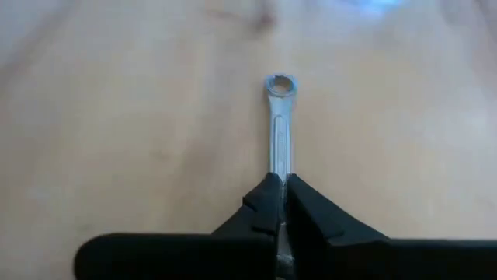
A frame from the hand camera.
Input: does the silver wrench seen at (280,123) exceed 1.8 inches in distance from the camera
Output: yes
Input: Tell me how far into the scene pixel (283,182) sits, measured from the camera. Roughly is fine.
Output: 0.10 metres
